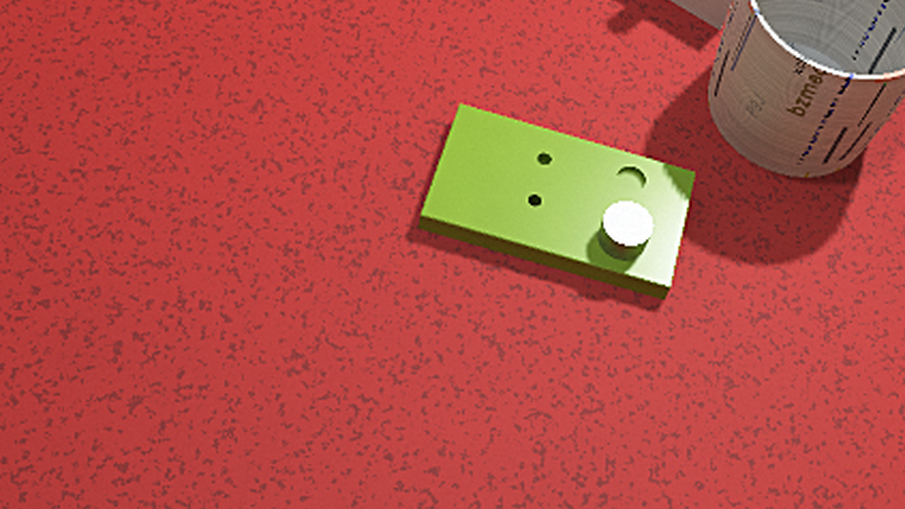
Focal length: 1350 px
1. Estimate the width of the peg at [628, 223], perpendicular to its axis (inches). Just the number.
0.9
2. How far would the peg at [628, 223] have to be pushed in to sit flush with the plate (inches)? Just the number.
0.6
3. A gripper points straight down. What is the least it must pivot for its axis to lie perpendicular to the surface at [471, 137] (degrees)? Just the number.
0
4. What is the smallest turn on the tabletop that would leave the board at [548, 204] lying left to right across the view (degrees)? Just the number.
16
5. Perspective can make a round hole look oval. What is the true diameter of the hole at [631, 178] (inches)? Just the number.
0.6
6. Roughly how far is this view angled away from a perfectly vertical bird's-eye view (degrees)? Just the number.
30
